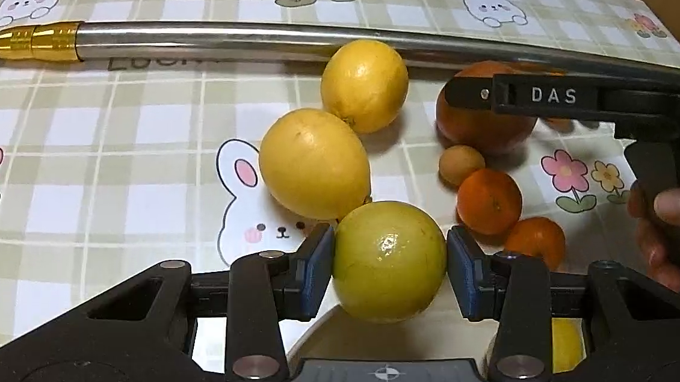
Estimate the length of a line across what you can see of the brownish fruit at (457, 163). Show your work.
Real size ≈ 2.7 cm
Edge pixels: (440, 176), (476, 150)
Size in pixels = √((476 − 440)² + (176 − 150)²) = 44 px
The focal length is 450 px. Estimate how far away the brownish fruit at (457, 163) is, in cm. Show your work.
Depth = focal length × real size ÷ size in pixels = 450 × 2.7 ÷ 44 = 27.6 cm
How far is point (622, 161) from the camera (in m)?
0.341
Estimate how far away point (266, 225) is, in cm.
23.9
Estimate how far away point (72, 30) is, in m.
0.258
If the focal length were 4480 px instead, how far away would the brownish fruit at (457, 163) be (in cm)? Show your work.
Depth = focal length × real size ÷ size in pixels = 4480 × 2.7 ÷ 44 = 274.9 cm
